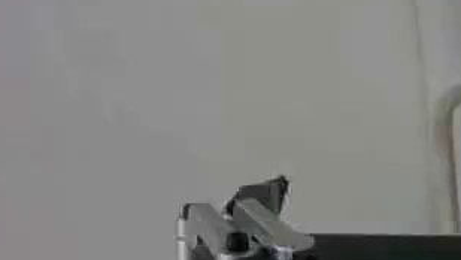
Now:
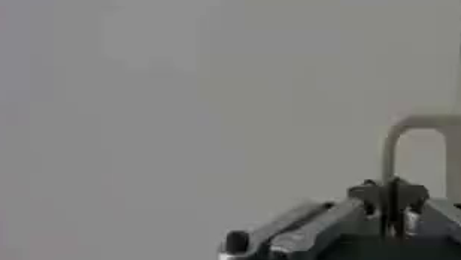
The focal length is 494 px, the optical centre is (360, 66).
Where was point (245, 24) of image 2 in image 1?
[12, 104]
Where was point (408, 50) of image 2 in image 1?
[173, 127]
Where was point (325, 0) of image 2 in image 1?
[95, 81]
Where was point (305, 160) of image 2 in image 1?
[66, 241]
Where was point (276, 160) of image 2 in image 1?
[36, 242]
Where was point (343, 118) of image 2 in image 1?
[108, 196]
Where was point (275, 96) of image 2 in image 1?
[39, 175]
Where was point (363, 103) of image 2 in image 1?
[128, 180]
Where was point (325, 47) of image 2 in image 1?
[93, 125]
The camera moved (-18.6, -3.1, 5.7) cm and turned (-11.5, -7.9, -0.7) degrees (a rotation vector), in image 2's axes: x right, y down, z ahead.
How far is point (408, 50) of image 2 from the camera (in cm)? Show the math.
Match in image 1: (173, 127)
Lens distortion: small
Corrected for the turn = (173, 127) rotated by (11.5, 7.9, 0.7) degrees = (248, 25)
Shift in x = 248 - 408 = -160 px
Pixels from centre = 248 - 360 = -112 px
Depth = (focal length * move right - pixels from centre * move ahead) / shift = (494 * (-18.6) - (-112) * 5.7) / (-160) = (-9188.4 - (-638.4)) / (-160) = -8550 / (-160) = 53.4 cm
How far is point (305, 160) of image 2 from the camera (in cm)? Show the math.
Match in image 1: (66, 241)
Lens distortion: small
Corrected for the turn = (66, 241) rotated by (11.5, 7.9, 0.7) degrees = (161, 125)
Shift in x = 161 - 305 = -144 px
Pixels from centre = 161 - 360 = -199 px
Depth = (focal length * move right - pixels from centre * move ahead) / shift = (494 * (-18.6) - (-199) * 5.7) / (-144) = (-9188.4 - (-1134.3)) / (-144) = -8054.1 / (-144) = 55.9 cm
